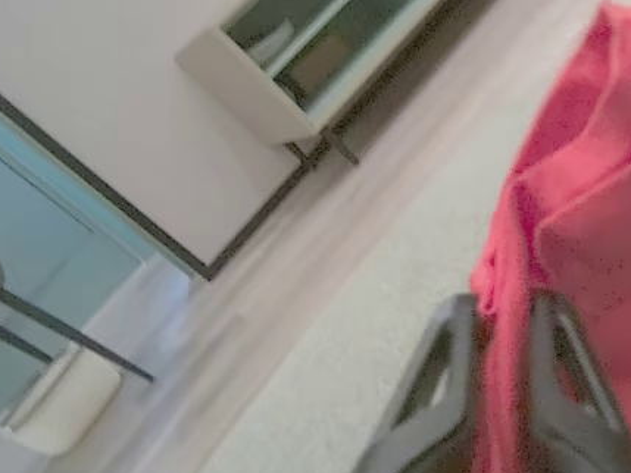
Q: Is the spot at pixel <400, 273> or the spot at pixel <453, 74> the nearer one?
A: The spot at pixel <400, 273>.
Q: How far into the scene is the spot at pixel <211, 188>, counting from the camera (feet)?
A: 7.3 ft.
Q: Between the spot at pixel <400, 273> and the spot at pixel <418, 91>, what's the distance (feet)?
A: 5.9 ft.
